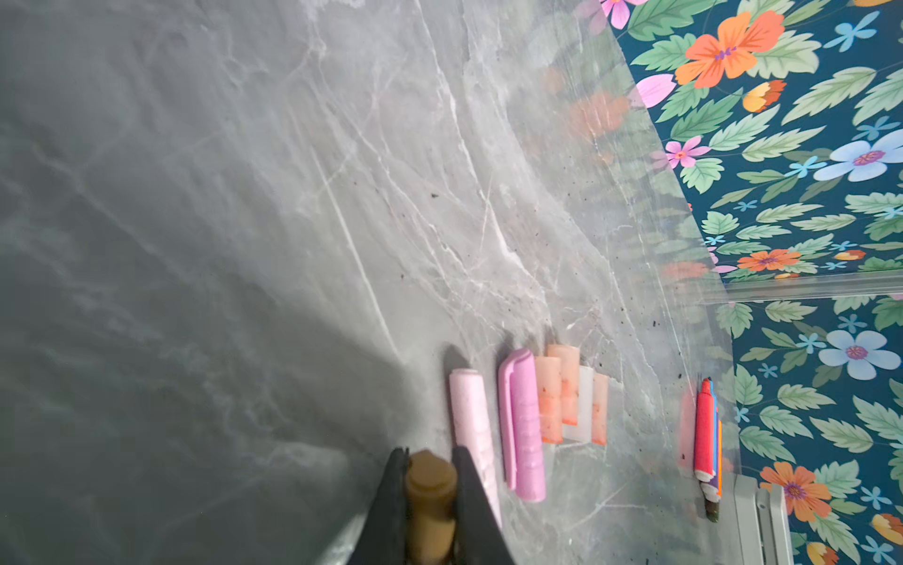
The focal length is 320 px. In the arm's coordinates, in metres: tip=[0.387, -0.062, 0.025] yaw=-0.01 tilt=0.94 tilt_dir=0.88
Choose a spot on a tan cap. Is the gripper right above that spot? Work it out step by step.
Tan cap: at (429, 493)
Spot straight below the gripper: (430, 469)
Offset right in the picture: about -0.016 m
Offset up in the picture: about 0.003 m
Picture right, in the arm's axes = (cos(yaw), sin(yaw)) = (cos(-0.01), sin(-0.01)) = (1.000, -0.010)
Picture up, in the arm's axes = (-sin(yaw), cos(yaw)) = (0.010, 1.000)
Move = offset right * picture right + offset up * picture up = -0.016 * (1.000, -0.010) + 0.003 * (0.010, 1.000) = (-0.016, 0.003) m
Goal = tip + move = (0.387, -0.062) + (-0.016, 0.003) = (0.371, -0.059) m
Distance to move = sqrt((-0.016)^2 + 0.003^2) = 0.016 m
Lined up (within 0.02 m)? 0.016 < 0.02, so yes
